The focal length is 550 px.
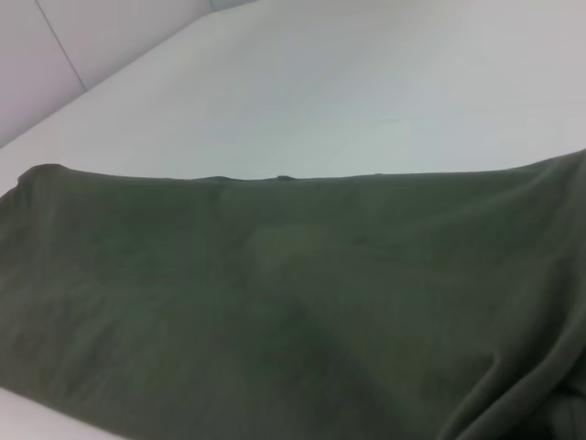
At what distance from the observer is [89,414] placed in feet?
0.96

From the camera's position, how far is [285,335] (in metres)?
0.29

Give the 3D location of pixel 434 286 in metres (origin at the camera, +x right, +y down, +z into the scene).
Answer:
(0.069, 0.032, 0.282)

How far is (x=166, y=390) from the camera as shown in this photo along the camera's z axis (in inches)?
11.30

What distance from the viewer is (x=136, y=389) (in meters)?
0.30

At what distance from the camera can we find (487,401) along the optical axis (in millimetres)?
217

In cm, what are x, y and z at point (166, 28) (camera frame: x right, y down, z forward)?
(-27.8, -40.8, 117.8)

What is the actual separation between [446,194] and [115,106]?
2.113 ft

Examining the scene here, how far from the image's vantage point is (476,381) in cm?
22.6

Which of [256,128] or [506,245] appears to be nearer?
[506,245]

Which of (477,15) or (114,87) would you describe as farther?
(114,87)

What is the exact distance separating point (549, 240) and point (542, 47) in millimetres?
284

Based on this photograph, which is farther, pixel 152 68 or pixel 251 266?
pixel 152 68

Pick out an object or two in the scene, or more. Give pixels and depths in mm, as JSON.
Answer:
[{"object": "pale panelled wall", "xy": [55, 64], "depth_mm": 986}]

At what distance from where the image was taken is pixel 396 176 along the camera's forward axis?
1.285 ft

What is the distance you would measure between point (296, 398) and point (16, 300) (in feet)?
0.91

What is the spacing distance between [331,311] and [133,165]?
38.6cm

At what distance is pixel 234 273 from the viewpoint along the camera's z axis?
35.6 cm
